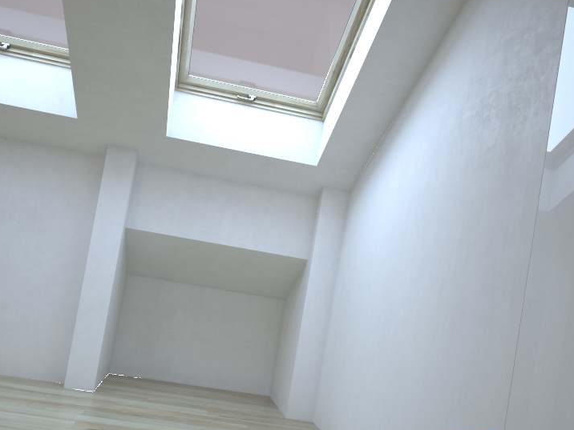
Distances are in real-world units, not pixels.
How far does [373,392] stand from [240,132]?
2.09m

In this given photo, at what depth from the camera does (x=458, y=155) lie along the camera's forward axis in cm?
324

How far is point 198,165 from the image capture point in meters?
5.19

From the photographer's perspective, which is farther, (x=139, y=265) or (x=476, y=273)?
(x=139, y=265)

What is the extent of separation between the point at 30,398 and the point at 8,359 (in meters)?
0.80

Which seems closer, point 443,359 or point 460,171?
point 443,359

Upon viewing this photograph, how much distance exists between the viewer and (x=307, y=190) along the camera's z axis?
5.34 meters

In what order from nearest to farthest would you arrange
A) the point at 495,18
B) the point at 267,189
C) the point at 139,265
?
the point at 495,18
the point at 267,189
the point at 139,265

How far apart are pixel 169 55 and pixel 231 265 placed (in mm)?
1957

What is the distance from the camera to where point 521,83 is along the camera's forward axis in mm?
2740

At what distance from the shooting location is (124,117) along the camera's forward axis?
15.6 feet

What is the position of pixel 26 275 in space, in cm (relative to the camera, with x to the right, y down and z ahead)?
(-184, 43, 507)

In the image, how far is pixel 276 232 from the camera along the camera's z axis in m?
5.35

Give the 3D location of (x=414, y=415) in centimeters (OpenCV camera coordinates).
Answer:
(57, 91, 315)

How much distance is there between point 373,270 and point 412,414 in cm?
124

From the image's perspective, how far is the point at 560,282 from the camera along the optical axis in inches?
84.8

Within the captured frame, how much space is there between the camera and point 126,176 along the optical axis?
5.06 m

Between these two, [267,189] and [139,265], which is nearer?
[267,189]

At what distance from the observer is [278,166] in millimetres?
5097

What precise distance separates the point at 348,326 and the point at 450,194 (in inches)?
64.0

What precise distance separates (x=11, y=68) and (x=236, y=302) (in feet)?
8.33

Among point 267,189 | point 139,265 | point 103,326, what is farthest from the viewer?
point 139,265

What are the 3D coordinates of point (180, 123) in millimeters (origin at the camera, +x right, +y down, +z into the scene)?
(-723, -618, 4929)
